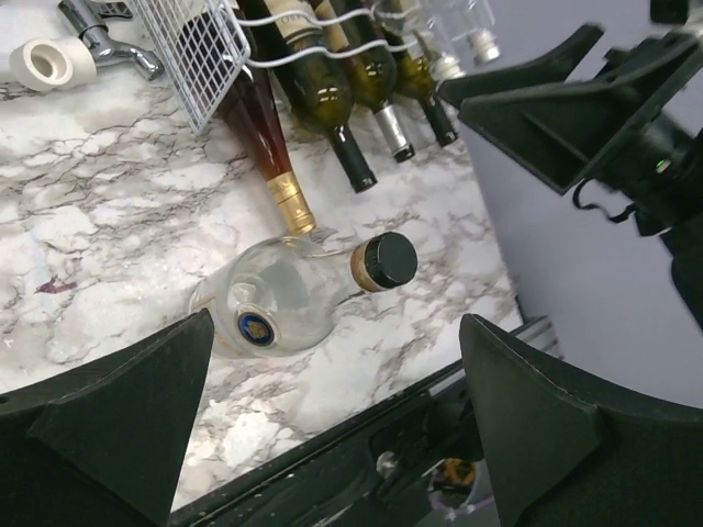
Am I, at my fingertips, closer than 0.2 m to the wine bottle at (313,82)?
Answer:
No.
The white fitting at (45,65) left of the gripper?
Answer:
Yes.
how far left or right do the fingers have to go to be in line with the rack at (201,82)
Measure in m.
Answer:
left by 0.134
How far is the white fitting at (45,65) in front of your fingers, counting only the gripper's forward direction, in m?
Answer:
0.259
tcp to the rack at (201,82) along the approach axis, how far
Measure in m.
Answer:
0.301
